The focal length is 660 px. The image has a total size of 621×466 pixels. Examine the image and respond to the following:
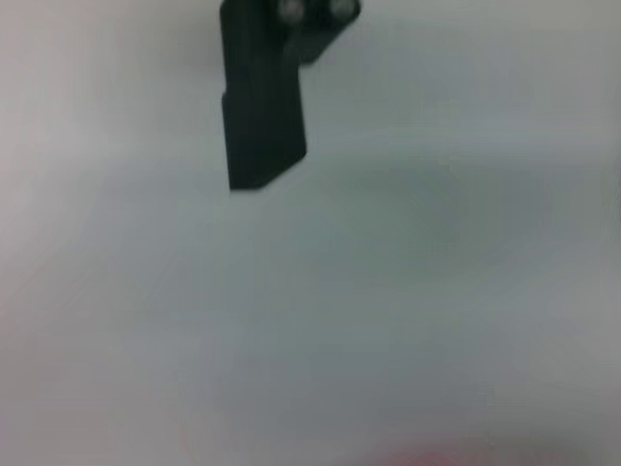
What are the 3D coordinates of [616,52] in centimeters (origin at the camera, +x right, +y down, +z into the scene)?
(14.8, -8.8, 32.2)

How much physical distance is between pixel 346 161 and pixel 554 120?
99 mm

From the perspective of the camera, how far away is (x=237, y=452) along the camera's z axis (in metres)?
0.218

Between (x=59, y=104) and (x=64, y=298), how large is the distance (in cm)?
8.6

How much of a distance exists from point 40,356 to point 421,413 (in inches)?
5.11

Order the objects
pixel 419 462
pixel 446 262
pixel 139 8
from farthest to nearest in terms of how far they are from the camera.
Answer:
pixel 139 8
pixel 446 262
pixel 419 462

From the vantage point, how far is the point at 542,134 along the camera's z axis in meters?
0.293

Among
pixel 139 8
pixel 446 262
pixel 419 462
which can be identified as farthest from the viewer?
pixel 139 8

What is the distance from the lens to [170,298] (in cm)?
24.0

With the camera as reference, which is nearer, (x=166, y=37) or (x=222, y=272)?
(x=222, y=272)

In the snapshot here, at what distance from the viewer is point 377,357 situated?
0.778ft

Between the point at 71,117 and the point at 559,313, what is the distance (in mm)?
207

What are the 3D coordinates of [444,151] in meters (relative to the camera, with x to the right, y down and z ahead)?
(0.057, -0.035, 0.283)

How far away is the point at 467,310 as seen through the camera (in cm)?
24.9

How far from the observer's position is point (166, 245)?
0.250 m

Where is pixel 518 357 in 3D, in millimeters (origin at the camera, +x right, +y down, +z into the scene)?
(75, 45, 242)

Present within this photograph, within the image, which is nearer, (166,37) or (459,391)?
(459,391)

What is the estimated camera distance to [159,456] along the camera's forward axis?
0.706 ft

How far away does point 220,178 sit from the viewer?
0.873ft

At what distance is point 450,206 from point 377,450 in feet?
0.334

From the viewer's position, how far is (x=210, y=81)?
28.8cm

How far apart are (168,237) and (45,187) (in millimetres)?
51

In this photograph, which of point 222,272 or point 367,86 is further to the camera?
point 367,86
